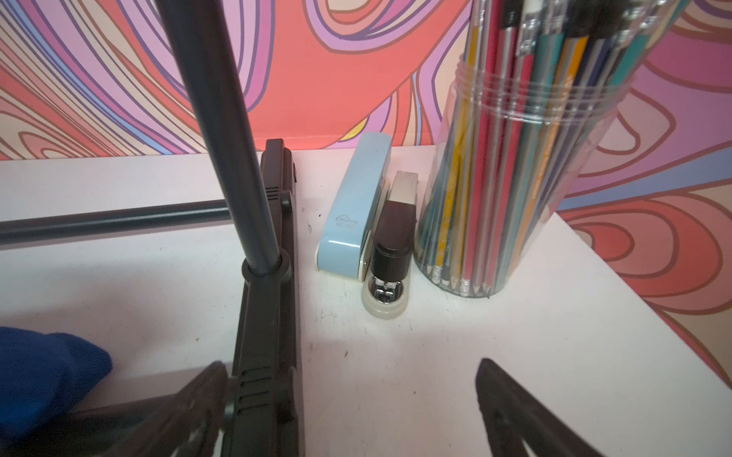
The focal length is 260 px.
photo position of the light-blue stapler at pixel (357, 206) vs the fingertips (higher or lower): higher
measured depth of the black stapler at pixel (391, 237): 18.2 centimetres
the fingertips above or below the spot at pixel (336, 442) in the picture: above
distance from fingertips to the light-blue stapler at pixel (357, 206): 13.5 centimetres
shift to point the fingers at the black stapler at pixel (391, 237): 2.5 centimetres to the right and 0.1 centimetres up
